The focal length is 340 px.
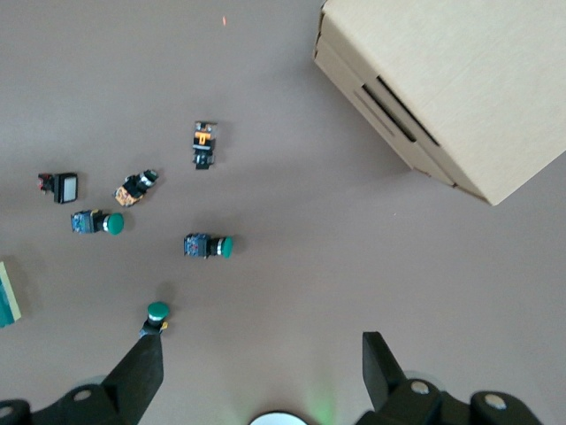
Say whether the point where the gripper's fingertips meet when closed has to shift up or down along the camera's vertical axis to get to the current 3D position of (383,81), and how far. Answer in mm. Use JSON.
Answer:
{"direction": "up", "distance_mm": 180}

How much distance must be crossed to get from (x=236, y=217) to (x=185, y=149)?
14.4 cm

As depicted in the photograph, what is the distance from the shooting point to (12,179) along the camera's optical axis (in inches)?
23.66

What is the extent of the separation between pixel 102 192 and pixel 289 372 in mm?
494

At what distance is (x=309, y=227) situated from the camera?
602 millimetres

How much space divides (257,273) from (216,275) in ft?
0.26

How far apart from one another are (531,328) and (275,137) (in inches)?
23.26

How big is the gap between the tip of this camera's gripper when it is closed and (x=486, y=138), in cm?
27.6

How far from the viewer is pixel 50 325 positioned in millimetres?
679

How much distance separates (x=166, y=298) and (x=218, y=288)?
4.14 inches

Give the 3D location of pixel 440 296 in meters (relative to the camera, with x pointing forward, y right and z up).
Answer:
(0.626, 0.286, -0.151)

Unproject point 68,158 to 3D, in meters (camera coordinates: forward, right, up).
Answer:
(0.588, -0.375, 0.095)

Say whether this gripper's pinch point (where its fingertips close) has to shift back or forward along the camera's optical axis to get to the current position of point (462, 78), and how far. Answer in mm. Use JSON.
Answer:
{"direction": "forward", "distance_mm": 134}

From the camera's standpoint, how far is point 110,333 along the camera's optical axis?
2.228ft

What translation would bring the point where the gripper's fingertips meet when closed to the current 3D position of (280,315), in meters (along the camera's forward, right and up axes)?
(0.487, 0.003, -0.134)

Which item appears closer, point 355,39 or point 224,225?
point 355,39

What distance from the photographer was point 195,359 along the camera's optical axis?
0.69m

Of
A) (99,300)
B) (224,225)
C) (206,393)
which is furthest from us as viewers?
(206,393)

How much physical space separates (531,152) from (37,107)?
699 mm

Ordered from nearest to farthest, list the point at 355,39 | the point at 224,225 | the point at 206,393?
the point at 355,39, the point at 224,225, the point at 206,393

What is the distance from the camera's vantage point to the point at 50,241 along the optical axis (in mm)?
630

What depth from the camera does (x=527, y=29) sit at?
0.29 metres

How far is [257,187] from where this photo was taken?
0.59 m

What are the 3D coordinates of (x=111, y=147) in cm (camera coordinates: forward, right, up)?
(57.9, -29.5, 11.3)

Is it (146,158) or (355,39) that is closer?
(355,39)

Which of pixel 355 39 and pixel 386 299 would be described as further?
pixel 386 299

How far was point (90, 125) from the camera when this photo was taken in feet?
1.87
